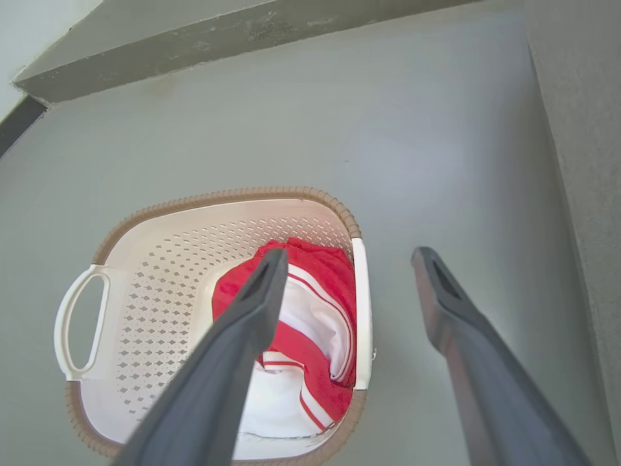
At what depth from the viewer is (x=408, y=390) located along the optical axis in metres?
0.331

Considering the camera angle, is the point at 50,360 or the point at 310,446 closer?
the point at 310,446

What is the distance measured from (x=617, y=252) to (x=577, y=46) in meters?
0.146

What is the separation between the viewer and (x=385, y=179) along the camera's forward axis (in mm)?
421

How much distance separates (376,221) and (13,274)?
0.678 metres

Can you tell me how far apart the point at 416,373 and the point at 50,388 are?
0.543 meters

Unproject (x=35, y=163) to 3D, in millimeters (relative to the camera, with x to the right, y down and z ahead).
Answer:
(-591, -150, 708)

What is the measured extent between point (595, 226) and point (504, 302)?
0.480ft

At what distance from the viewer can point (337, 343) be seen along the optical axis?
29.6 centimetres

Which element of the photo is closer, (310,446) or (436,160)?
(310,446)

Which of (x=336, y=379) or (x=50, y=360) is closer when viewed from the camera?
(x=336, y=379)

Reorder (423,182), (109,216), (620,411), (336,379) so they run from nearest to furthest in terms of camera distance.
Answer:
(620,411) → (336,379) → (423,182) → (109,216)

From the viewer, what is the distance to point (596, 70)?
0.597 feet

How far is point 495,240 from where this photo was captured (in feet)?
1.139

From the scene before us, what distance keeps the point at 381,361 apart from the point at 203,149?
1.428ft

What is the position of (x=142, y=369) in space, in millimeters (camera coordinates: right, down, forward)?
(-189, 155, 370)

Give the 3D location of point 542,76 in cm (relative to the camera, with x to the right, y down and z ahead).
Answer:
(21.4, -14.5, 26.8)

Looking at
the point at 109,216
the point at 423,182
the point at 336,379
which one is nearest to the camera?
the point at 336,379

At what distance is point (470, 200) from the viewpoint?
0.372 metres

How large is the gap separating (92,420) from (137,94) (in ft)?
1.976

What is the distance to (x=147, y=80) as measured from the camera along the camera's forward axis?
0.669 meters

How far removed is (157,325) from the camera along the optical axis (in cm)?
39.9

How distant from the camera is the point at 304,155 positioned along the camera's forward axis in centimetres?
47.9
